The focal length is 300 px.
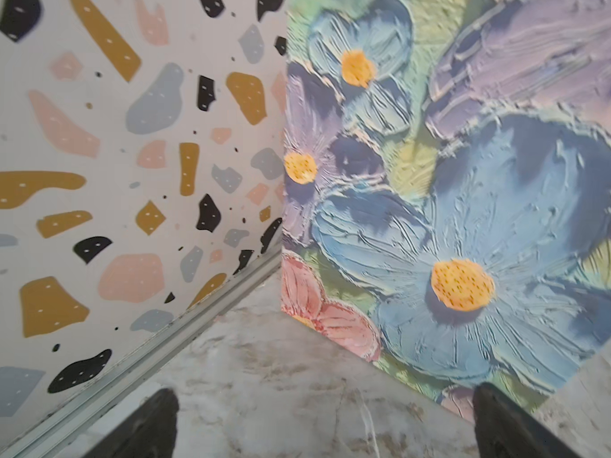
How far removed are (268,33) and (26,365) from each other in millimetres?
353

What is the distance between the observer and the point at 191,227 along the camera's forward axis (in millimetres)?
334

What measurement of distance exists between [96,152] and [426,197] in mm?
242

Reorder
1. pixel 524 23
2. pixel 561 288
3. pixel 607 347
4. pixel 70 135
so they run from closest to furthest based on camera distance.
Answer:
pixel 524 23
pixel 561 288
pixel 70 135
pixel 607 347

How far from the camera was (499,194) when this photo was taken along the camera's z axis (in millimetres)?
147

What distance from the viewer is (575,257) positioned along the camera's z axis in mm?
138

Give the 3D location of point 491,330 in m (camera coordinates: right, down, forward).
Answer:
(0.117, 0.060, 0.181)

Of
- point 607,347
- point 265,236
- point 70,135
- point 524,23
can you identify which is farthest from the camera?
point 265,236

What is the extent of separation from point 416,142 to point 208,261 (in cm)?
28.6

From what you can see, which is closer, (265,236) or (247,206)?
(247,206)

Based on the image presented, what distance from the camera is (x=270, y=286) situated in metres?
0.332

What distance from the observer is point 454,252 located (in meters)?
0.174

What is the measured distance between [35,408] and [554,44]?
16.24 inches

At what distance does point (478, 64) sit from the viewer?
0.129m

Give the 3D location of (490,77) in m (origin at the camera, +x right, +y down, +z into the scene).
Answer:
(0.081, -0.062, 0.128)

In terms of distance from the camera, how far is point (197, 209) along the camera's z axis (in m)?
0.331

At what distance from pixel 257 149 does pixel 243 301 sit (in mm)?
169

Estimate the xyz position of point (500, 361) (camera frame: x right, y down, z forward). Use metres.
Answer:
(0.128, 0.081, 0.187)

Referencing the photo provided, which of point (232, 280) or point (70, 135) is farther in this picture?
point (232, 280)

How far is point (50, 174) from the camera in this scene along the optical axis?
0.731ft

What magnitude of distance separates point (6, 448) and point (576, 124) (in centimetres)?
43.0

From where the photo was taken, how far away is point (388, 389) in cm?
24.6
